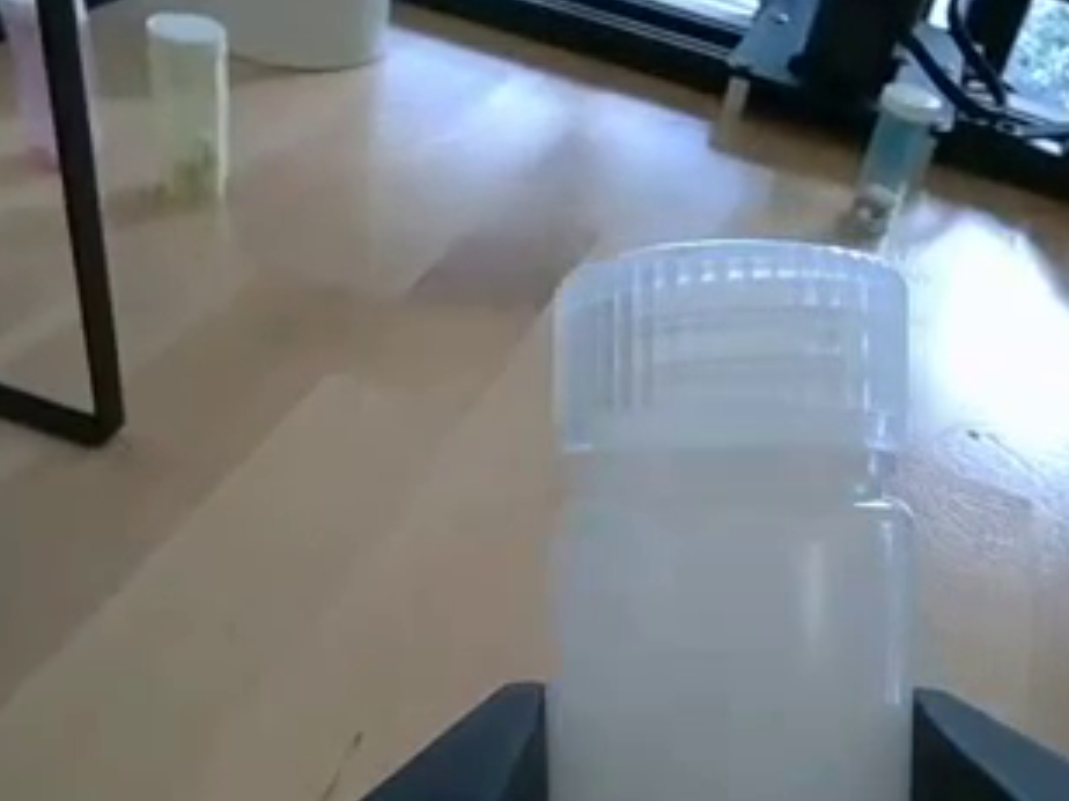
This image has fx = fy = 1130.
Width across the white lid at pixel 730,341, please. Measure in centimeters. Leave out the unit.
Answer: 1.6
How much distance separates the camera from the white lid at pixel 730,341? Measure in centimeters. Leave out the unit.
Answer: 8.8
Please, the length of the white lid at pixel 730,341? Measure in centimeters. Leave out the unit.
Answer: 2.9
